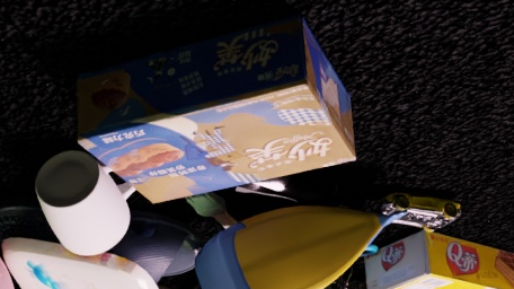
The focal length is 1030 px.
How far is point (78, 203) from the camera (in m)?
1.016
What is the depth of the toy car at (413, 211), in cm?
116.0
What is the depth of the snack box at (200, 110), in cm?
90.6
